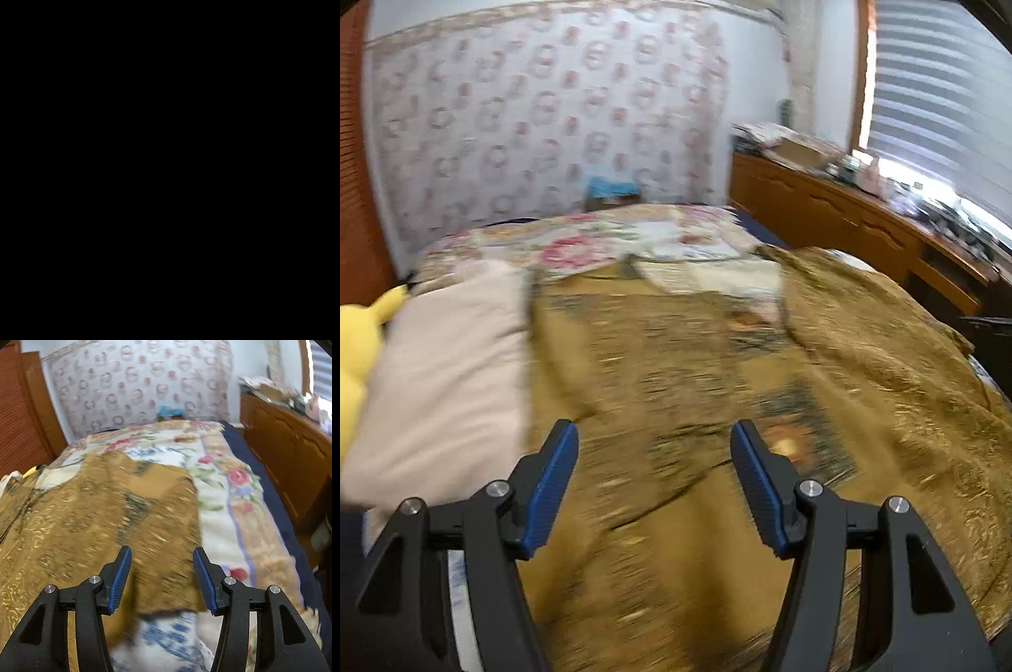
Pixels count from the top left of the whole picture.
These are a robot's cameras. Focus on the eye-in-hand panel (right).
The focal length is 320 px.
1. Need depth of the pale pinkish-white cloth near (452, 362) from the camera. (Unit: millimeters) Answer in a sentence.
The range from the camera to the pale pinkish-white cloth near (452, 362) is 198 mm.
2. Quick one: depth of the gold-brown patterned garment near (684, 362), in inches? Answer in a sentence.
In this image, the depth of the gold-brown patterned garment near (684, 362) is roughly 10.1 in.
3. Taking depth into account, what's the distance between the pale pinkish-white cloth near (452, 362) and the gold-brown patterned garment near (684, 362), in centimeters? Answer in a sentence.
The real-world distance between the pale pinkish-white cloth near (452, 362) and the gold-brown patterned garment near (684, 362) is approximately 18.6 cm.
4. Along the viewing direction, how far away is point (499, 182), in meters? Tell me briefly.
Point (499, 182) is at a depth of 1.536 m.
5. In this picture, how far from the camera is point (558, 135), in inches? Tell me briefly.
Point (558, 135) has a depth from the camera of 60.2 in.
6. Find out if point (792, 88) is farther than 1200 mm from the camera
yes
